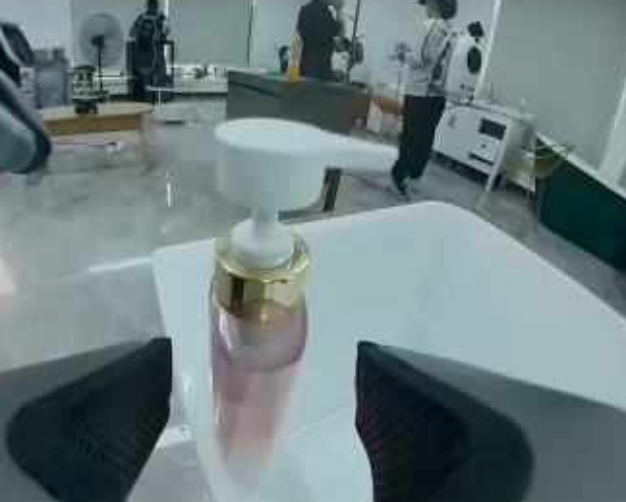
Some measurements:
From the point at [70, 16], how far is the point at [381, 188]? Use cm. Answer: ~534.9 cm
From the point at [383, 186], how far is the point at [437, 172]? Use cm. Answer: ~101.7 cm
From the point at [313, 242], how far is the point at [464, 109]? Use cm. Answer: ~314.9 cm
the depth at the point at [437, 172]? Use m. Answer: 3.047 m, roughly.
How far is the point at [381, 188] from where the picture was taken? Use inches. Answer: Roughly 94.9 in.
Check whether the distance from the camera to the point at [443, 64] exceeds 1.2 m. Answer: Yes
